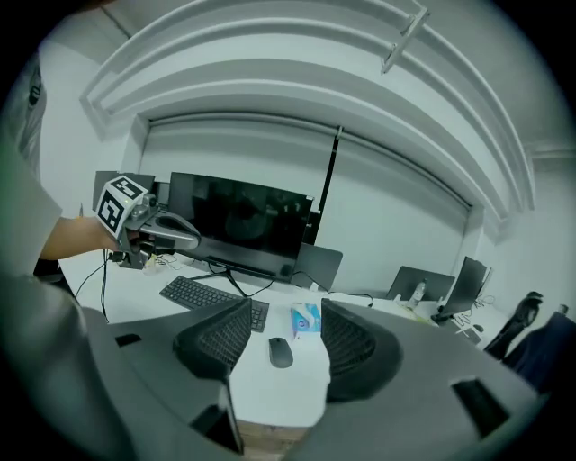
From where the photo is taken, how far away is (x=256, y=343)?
341 mm

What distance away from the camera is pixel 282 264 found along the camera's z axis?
20.91 inches

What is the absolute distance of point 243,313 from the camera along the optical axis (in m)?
0.088

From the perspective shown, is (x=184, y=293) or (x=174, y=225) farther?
(x=184, y=293)

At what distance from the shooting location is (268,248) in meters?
0.517

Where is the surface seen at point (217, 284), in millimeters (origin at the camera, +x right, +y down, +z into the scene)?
(-322, 236, 560)

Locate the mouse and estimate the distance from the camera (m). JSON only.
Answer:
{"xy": [281, 352], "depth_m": 0.305}

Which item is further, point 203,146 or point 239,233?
point 203,146

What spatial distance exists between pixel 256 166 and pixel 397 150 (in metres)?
1.028

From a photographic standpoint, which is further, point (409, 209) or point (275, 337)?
point (409, 209)

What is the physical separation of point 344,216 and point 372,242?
0.981ft

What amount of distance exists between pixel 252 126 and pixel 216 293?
1.038 m

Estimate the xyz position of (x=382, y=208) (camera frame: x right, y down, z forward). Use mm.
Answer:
(690, -175, 857)

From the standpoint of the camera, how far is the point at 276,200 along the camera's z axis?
475 mm

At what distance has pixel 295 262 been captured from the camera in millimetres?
529

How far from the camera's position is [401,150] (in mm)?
719

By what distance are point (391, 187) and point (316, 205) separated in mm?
596

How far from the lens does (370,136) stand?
0.724 m
